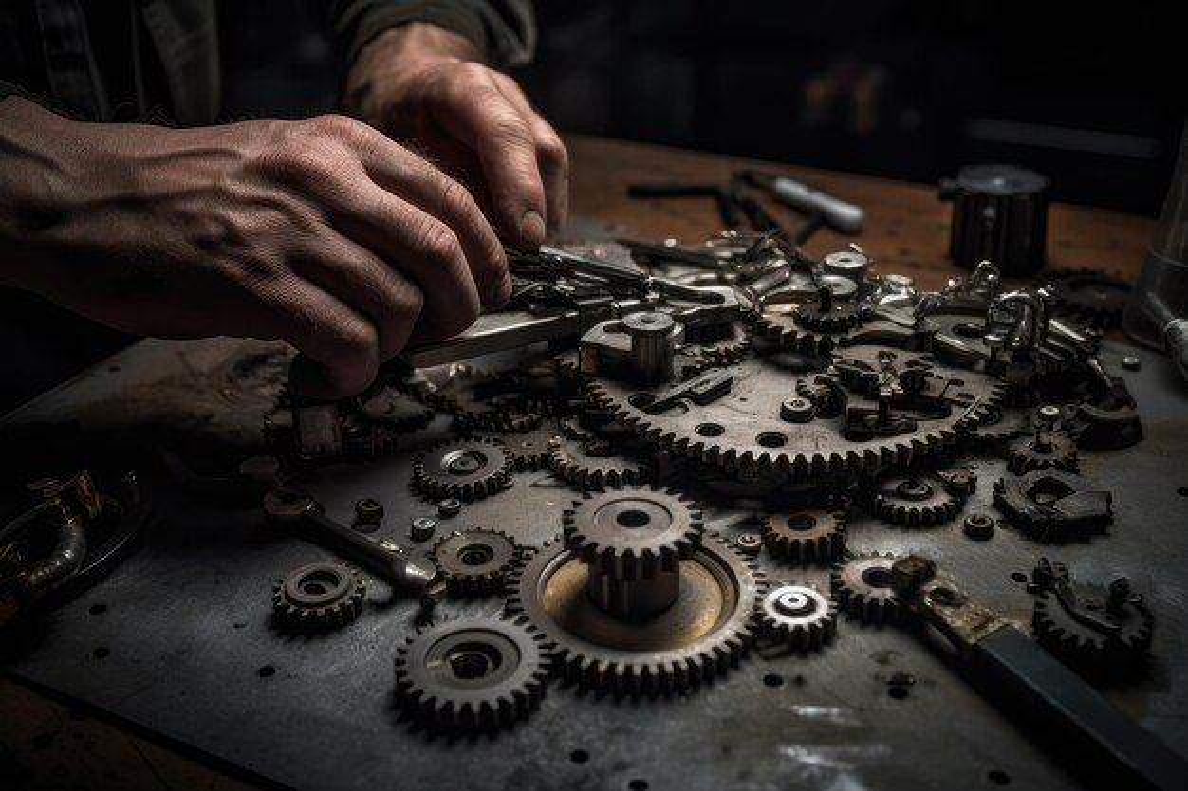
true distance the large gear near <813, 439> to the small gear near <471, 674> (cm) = 17
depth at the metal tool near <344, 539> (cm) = 67
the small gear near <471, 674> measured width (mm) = 53
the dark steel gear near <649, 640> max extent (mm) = 88
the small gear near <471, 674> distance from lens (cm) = 61
